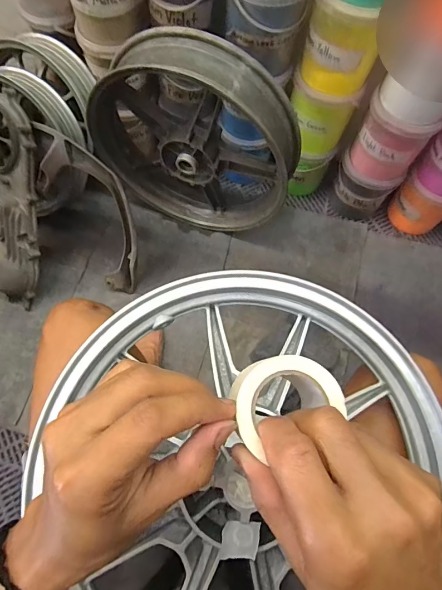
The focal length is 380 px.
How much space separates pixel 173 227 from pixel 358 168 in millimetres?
490

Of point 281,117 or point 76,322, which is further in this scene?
point 281,117

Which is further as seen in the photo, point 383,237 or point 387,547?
point 383,237

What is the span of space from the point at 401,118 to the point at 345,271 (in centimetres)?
38.2

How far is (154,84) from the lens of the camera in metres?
0.957

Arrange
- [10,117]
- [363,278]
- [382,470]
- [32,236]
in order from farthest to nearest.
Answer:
[363,278], [32,236], [10,117], [382,470]

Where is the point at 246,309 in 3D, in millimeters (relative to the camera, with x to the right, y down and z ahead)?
(64, 35, 941)

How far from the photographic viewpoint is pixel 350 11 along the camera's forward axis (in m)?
0.637

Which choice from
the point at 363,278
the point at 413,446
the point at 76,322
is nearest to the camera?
the point at 413,446

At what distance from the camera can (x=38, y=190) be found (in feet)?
2.633

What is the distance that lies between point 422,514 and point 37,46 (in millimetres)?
1102

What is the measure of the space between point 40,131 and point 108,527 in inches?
31.76

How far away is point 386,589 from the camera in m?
0.160

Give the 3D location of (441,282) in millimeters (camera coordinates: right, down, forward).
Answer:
(578, -33, 996)

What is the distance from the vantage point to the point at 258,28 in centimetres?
70.6

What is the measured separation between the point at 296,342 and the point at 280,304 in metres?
0.044

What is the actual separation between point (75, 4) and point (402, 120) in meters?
0.697

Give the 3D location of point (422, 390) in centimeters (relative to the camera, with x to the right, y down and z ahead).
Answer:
(19.0, 9.0, 35.9)

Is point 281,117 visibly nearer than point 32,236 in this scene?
Yes

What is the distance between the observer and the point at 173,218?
3.415 feet

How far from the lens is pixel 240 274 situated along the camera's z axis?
38.4 centimetres

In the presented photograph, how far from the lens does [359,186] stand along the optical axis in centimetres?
94.8

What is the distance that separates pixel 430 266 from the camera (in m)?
1.002
